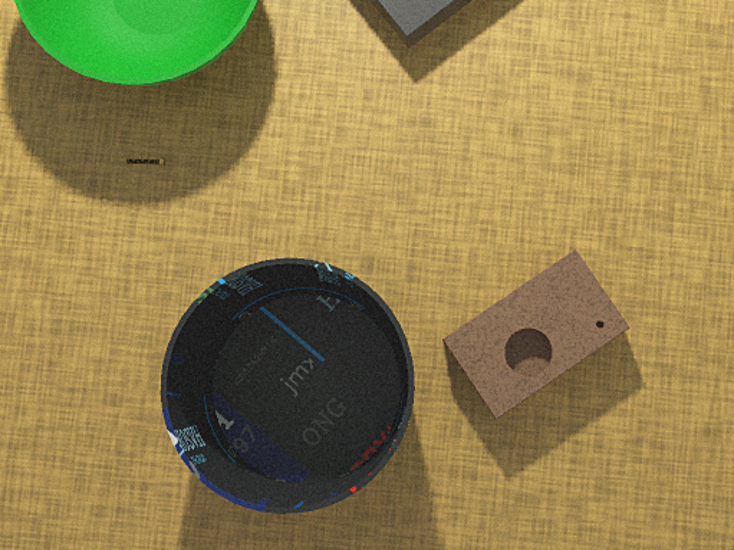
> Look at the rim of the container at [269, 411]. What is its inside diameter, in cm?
around 12.0cm
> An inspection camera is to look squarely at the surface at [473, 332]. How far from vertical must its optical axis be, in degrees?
around 0°
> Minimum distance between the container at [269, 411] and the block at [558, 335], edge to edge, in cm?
around 2.1cm
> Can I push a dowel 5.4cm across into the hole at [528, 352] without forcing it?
no
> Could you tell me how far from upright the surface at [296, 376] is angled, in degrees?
around 90°
